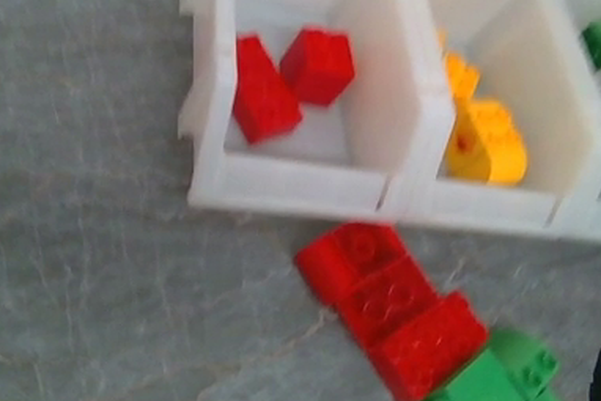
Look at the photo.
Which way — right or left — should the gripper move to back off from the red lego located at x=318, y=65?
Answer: Left
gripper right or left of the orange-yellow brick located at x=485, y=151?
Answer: Left
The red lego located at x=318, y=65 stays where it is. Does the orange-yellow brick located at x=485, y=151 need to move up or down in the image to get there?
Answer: Up
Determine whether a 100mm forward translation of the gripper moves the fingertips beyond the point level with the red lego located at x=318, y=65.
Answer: No
